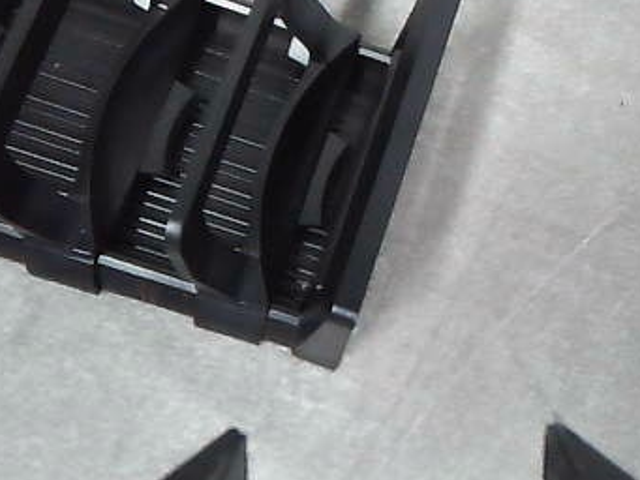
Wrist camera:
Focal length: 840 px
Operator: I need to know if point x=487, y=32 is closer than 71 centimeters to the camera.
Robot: yep
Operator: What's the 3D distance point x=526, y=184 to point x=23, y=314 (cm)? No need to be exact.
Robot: 18 centimeters
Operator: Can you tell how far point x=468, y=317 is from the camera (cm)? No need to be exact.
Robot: 30 centimeters
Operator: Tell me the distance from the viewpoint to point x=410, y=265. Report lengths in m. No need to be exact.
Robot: 0.30 meters
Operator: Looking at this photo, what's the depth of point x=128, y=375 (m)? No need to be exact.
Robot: 0.29 meters
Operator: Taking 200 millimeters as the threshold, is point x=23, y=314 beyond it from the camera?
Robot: yep
